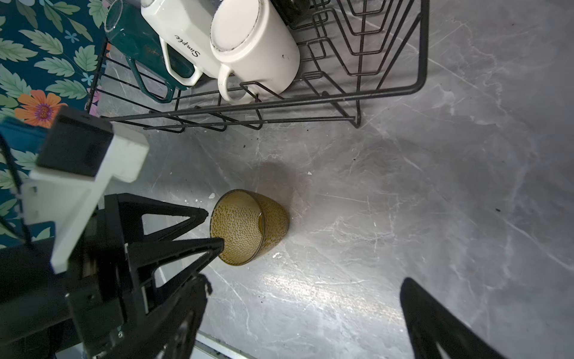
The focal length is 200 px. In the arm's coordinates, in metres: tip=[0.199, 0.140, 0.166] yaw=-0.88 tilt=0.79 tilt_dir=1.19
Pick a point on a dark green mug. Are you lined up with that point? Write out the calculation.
Dark green mug: pixel (130, 33)
Spot straight below the gripper: (357, 246)
Offset right in the picture ≈ -0.255 m
Offset up in the picture ≈ 0.258 m
Picture right, in the arm's axes = (cos(yaw), sin(yaw)) = (cos(-0.88), sin(-0.88)) = (0.637, -0.771)
Picture up, in the arm's axes = (-sin(yaw), cos(yaw)) = (0.771, 0.637)
Move = offset right × picture right + offset up × picture up = -0.255 × (0.637, -0.771) + 0.258 × (0.771, 0.637) = (0.036, 0.361) m
Goal = tip + move = (0.199, 0.140) + (0.036, 0.361) = (0.235, 0.501) m
Distance to move = √(0.036² + 0.361²) = 0.363 m
Lined up (within 0.02 m)? 0.363 ≥ 0.02, so no
